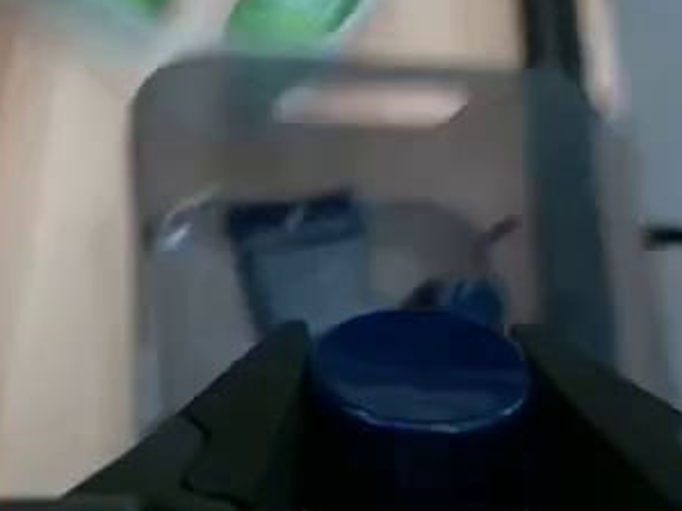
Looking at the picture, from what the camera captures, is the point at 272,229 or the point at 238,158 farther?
the point at 272,229

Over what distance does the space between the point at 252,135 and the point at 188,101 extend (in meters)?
0.029

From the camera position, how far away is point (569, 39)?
0.302 meters

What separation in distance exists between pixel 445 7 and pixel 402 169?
0.274ft

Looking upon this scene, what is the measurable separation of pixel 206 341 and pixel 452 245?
0.098 m

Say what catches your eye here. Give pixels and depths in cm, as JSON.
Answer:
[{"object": "dark blue round-capped toiletry bottle", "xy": [416, 411], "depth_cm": 8.2}]

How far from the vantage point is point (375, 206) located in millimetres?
275

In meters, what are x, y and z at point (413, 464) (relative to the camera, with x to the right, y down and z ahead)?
(0.008, 0.022, 0.081)

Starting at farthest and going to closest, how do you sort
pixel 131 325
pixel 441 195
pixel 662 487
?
pixel 441 195 → pixel 131 325 → pixel 662 487

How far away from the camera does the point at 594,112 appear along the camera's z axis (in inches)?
8.83

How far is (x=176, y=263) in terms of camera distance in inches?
10.01

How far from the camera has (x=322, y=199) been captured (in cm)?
26.4

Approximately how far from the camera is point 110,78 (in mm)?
270

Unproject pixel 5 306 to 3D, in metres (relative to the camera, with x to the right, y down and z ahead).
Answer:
(-0.108, 0.016, 0.239)

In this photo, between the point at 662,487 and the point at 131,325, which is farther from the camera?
the point at 131,325

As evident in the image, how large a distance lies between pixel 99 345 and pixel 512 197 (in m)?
0.161

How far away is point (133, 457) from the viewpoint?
2.64 inches

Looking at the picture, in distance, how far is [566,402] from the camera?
0.080 meters
